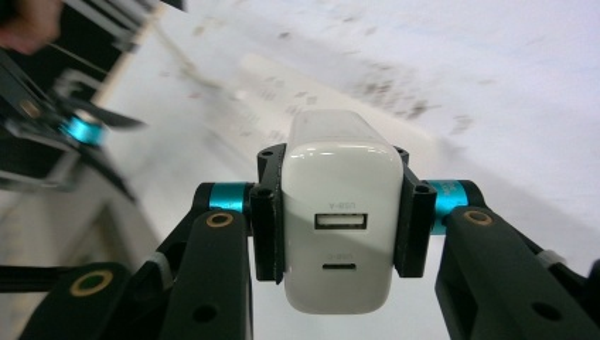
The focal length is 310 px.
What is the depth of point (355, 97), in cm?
26.0
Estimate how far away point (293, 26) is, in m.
0.332
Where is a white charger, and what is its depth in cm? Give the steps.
Location: (343, 173)
Endpoints: (285, 212), (398, 212)
Apparent size = 398 - 285 = 113 px
True size ≈ 3.2 cm
Depth = focal length · true size / apparent size = 310 · 3.2 / 113 = 8.8 cm
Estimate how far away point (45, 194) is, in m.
2.053
